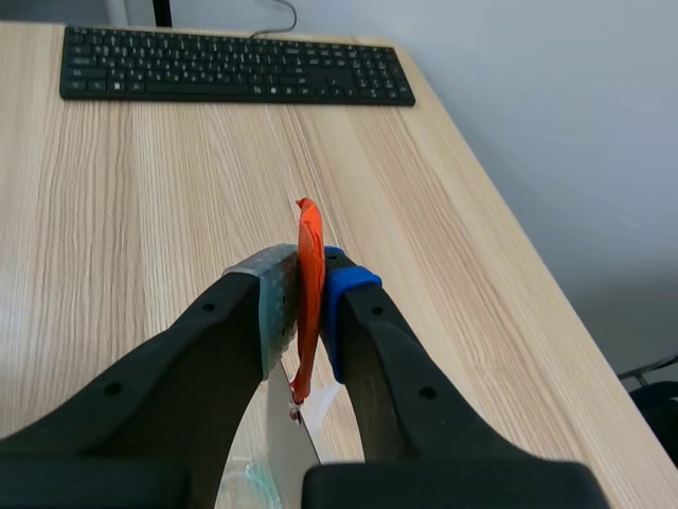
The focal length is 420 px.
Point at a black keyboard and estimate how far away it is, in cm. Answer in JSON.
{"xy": [233, 67], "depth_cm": 50.0}
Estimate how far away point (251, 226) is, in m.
0.393
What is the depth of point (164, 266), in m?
0.350
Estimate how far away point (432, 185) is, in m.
0.479
